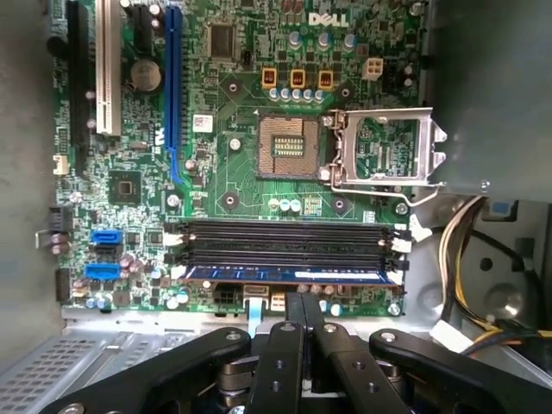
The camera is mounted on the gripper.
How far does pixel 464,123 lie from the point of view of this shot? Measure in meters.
approx. 0.190 m
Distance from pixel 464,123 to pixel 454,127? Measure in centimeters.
approx. 1.0 cm
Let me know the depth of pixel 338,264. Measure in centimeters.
approx. 23.5 cm
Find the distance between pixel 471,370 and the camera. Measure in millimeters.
approx. 89 mm
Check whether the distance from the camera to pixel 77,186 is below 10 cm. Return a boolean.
false
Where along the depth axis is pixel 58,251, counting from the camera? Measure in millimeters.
approx. 225 mm
